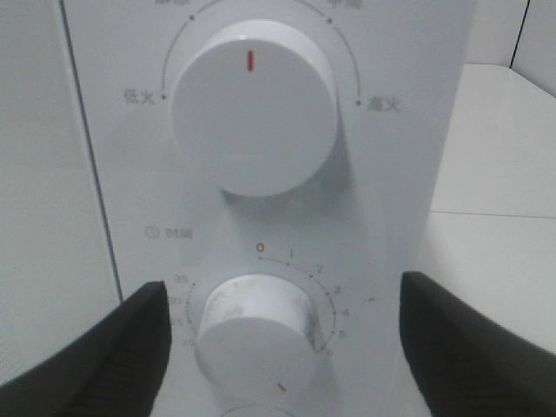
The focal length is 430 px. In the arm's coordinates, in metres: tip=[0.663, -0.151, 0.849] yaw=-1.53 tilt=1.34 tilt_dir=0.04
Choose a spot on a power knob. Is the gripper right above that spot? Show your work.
Power knob: pixel (254, 108)
Going straight down, the gripper lands at: (279, 305)
Offset right in the image: about -0.007 m
Offset up in the image: about 0.004 m
Image right, in the arm's axes = (cos(yaw), sin(yaw)) = (cos(-1.53), sin(-1.53)) = (0.041, -0.999)
Image up, in the arm's axes = (-sin(yaw), cos(yaw)) = (0.999, 0.041)
Move = offset right * image right + offset up * image up = -0.007 * (0.041, -0.999) + 0.004 * (0.999, 0.041) = (0.004, 0.007) m
New position = tip + move = (0.663, -0.151) + (0.004, 0.007) = (0.667, -0.144) m
Length of the move = sqrt(0.004^2 + 0.007^2) = 0.008 m
Lined up (within 0.02 m)? 0.008 < 0.02, so yes
